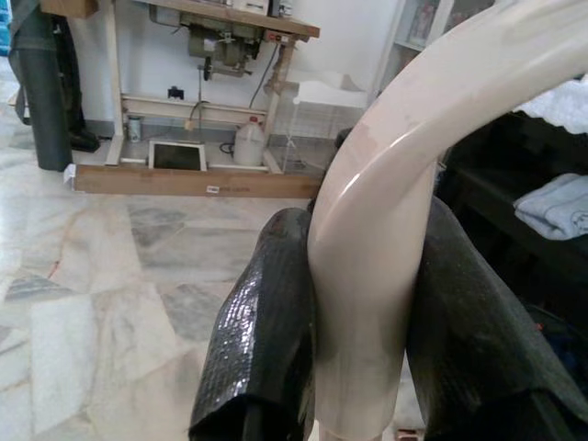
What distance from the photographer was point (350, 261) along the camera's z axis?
2.44 inches

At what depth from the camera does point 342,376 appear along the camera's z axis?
0.080 m

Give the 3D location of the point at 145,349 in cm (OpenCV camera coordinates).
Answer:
(-35.5, 32.5, 88.6)

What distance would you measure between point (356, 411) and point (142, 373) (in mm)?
886

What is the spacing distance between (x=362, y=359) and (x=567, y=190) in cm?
100.4

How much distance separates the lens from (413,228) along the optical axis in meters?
0.060

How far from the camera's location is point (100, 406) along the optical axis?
76.1 centimetres

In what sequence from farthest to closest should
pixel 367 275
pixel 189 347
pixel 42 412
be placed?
pixel 189 347 → pixel 42 412 → pixel 367 275

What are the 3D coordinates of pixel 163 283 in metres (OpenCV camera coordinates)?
(-0.378, 0.202, 1.080)

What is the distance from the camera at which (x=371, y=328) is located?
0.236 feet

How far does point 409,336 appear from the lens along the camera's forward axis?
7.1cm

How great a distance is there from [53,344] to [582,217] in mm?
1227

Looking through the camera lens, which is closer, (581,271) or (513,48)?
(513,48)

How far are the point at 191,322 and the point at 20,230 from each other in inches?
25.58

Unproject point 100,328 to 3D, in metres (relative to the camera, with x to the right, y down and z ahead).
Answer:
(-0.475, 0.282, 0.910)

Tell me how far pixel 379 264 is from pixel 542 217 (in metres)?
0.957

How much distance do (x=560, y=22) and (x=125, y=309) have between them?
1.072 meters

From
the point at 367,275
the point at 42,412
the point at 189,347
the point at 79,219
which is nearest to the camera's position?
the point at 367,275

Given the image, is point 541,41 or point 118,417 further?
point 118,417

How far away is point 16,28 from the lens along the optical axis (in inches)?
48.78

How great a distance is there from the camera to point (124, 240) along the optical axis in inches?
47.75

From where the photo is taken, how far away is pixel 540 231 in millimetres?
853

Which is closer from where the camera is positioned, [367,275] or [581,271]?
[367,275]
